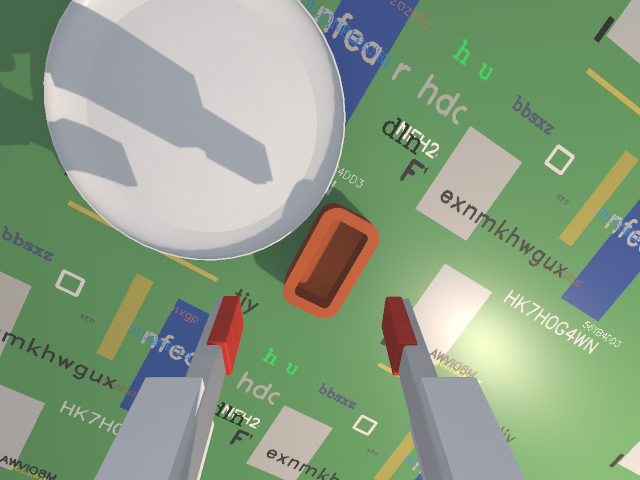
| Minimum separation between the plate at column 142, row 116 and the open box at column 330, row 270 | 0.5 centimetres |
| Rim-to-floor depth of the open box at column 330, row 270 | 1.8 centimetres |
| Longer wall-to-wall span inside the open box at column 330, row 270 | 6.1 centimetres |
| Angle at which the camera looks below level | 76° |
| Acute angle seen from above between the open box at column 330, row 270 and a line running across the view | 62° |
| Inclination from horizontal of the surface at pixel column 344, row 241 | 0° |
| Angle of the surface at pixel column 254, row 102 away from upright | 90° |
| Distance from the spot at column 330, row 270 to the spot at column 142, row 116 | 16.8 centimetres |
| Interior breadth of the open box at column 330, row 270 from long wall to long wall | 2.8 centimetres |
